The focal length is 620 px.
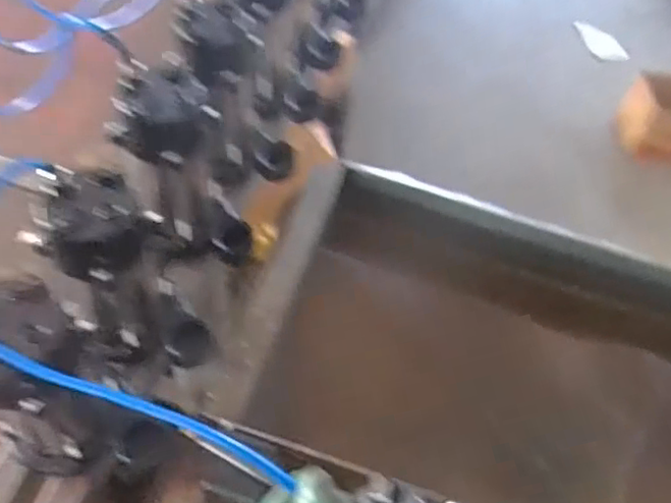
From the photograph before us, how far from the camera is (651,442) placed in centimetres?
101.8

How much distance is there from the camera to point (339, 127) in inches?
70.96

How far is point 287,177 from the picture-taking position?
2.805 feet

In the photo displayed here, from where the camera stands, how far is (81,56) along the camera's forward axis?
0.791m

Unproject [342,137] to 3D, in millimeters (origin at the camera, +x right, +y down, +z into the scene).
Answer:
(20, -342, 1854)

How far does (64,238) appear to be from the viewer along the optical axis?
0.516 m

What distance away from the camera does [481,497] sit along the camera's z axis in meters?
0.916

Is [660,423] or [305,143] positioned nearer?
[305,143]

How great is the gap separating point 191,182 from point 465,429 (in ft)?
1.895

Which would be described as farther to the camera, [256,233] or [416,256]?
[416,256]

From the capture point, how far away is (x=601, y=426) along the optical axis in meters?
0.959

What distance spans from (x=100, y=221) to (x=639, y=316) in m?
0.809

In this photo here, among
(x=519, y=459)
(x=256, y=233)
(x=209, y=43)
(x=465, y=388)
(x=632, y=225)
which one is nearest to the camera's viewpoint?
(x=209, y=43)

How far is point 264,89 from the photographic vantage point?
895mm

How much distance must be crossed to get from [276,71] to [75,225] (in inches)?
18.55

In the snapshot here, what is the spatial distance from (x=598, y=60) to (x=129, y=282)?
2.023m

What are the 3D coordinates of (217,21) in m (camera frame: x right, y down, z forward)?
(-0.135, -0.262, 0.698)

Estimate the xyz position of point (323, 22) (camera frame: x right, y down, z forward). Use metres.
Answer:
(-0.022, -0.397, 1.066)

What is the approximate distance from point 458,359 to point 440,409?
0.085 metres

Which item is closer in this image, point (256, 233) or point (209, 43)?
point (209, 43)

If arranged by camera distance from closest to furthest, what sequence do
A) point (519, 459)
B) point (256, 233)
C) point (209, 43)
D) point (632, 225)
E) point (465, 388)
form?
point (209, 43) < point (256, 233) < point (519, 459) < point (465, 388) < point (632, 225)

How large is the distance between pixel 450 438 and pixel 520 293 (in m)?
0.258

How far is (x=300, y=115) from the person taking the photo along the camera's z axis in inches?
36.77
